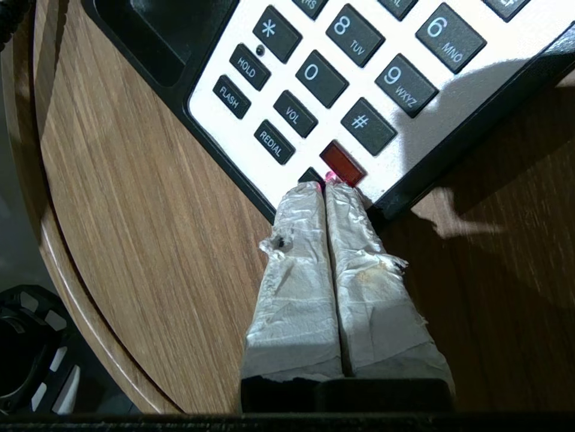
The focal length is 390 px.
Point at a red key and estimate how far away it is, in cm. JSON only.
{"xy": [344, 163], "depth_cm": 11.7}
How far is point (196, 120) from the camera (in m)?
0.140
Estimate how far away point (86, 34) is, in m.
0.189
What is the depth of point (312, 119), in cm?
11.6
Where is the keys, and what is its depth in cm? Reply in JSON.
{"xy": [359, 35], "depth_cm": 10.2}
